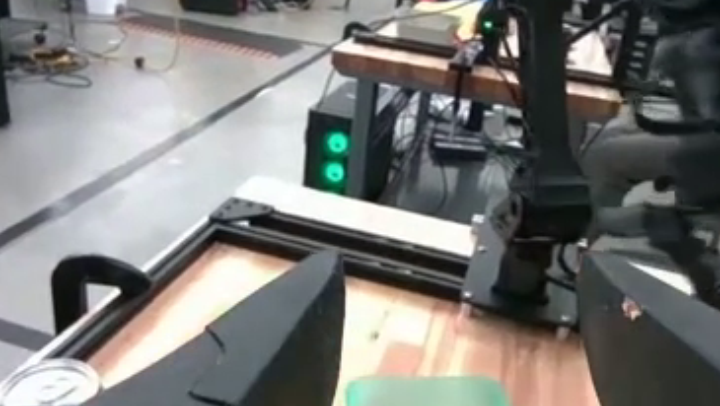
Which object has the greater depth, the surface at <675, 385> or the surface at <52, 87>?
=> The surface at <52, 87>.
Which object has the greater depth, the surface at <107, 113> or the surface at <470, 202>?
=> The surface at <107, 113>.
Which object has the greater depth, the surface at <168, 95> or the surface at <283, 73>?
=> The surface at <283, 73>.
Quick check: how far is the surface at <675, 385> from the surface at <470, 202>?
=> 2.54 m.
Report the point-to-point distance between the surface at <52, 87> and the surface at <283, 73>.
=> 1.42 m.
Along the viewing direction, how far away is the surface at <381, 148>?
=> 2.35 m.
